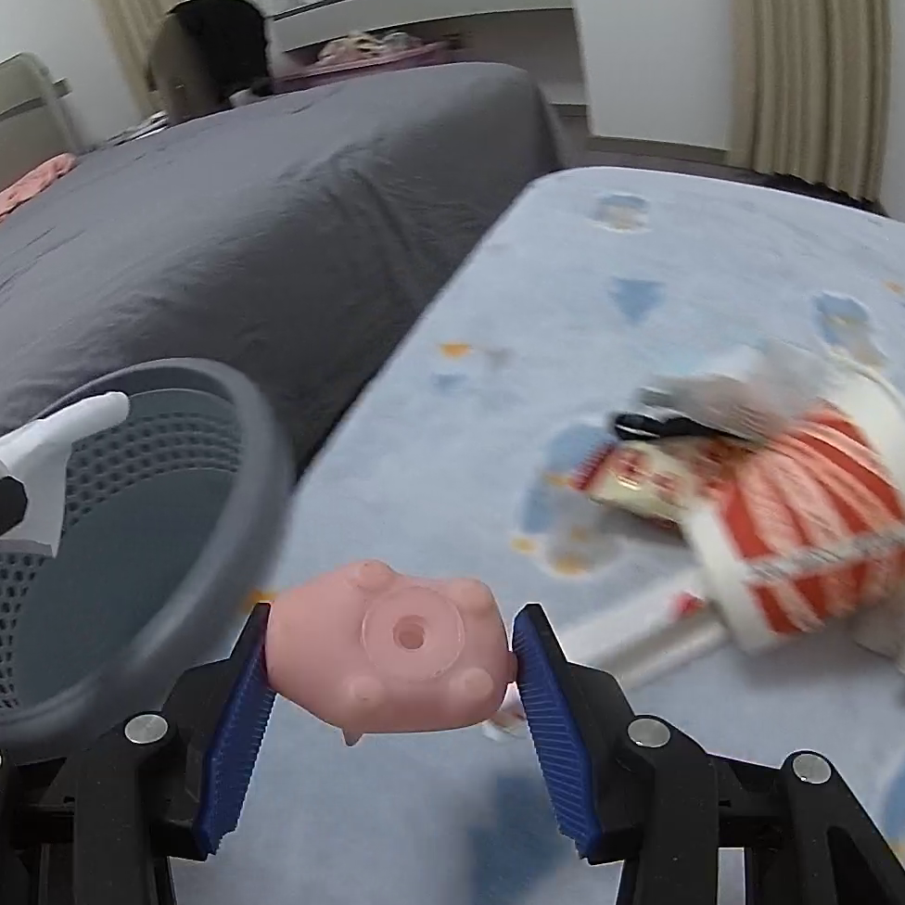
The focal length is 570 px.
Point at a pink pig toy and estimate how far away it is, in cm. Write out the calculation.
Location: (394, 656)
Opposite edges: (376, 560), (399, 733)
Size in the image = sqrt((399 - 376)**2 + (733 - 560)**2) = 175 px
Actual size ~ 3.2 cm
Distance = focal length * actual size / size in the image = 570 * 3.2 / 175 = 10.4 cm
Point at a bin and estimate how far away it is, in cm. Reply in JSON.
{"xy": [246, 508], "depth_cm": 23.7}
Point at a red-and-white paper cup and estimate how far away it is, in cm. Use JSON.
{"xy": [821, 508], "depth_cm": 12.4}
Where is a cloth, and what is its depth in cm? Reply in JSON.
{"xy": [42, 452], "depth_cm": 18.3}
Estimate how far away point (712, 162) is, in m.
1.511
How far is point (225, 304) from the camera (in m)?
0.526
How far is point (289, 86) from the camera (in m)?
1.985
